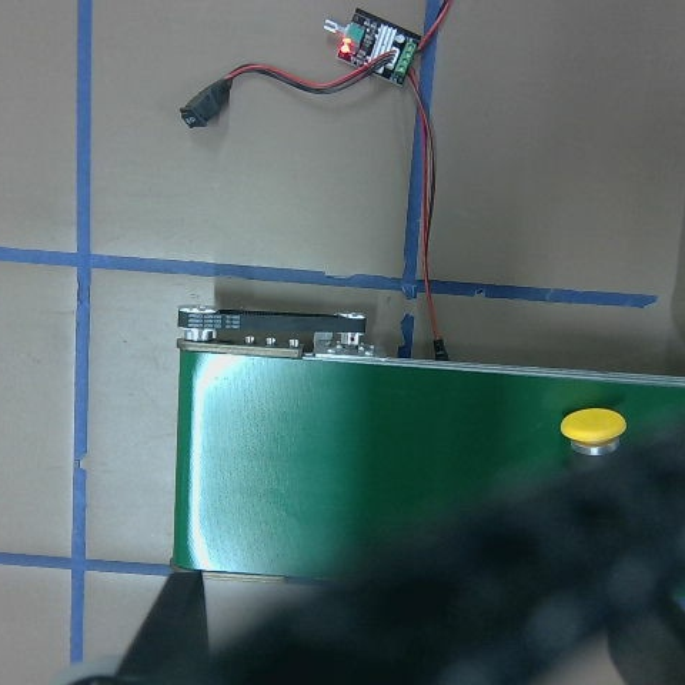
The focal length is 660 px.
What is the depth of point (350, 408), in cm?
43.0
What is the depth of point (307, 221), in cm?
48.3
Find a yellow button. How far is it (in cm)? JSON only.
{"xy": [588, 427], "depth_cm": 42.0}
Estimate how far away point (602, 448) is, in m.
0.426
